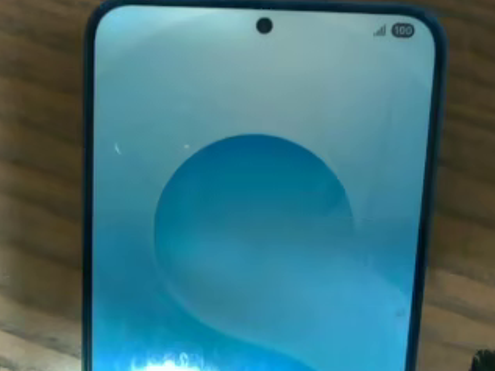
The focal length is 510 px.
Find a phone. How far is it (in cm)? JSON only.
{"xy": [264, 98], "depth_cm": 10.6}
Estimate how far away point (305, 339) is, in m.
0.11
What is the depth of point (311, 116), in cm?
10.6
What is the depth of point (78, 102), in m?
0.12
